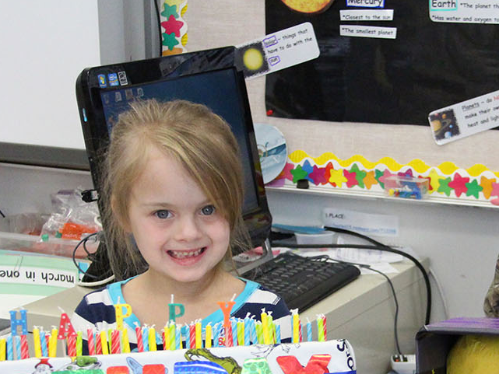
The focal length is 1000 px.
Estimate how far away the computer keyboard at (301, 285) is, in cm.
165.9
